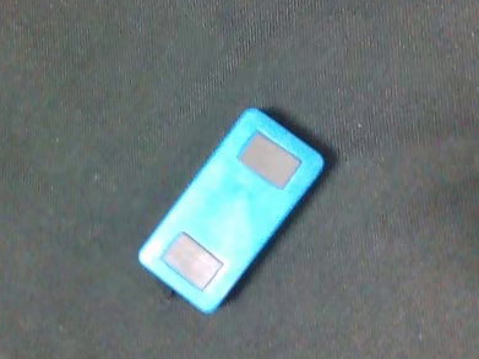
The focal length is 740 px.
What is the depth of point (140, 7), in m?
0.458
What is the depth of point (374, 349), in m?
0.421
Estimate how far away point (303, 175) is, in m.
0.410
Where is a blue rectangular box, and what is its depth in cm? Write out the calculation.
Location: (233, 207)
Opposite edges: (170, 289), (292, 131)
Apparent size = √((292 - 170)² + (289 - 131)²) = 200 px
Actual size ≈ 11.2 cm
Distance from the camera = focal length × actual size / apparent size = 740 × 11.2 / 200 = 41.4 cm
